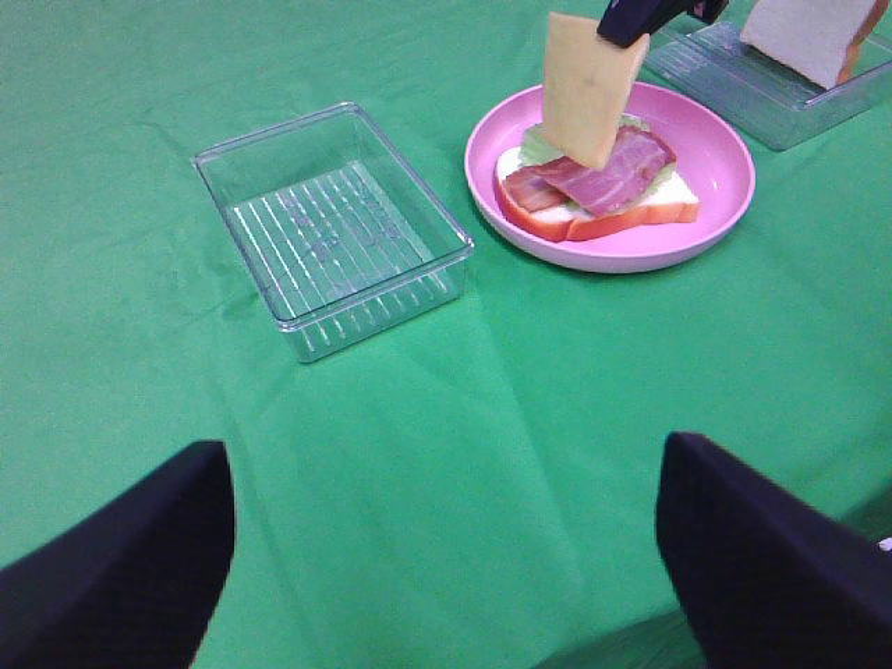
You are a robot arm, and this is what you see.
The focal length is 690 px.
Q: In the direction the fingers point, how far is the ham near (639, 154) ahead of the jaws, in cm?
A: Something like 41.5 centimeters.
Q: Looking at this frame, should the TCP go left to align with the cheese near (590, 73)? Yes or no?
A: No.
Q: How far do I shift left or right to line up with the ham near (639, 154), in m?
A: Just about 0.151 meters to the right.
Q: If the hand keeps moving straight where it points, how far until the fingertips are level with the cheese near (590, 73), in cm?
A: That'd be 33.5 centimeters.
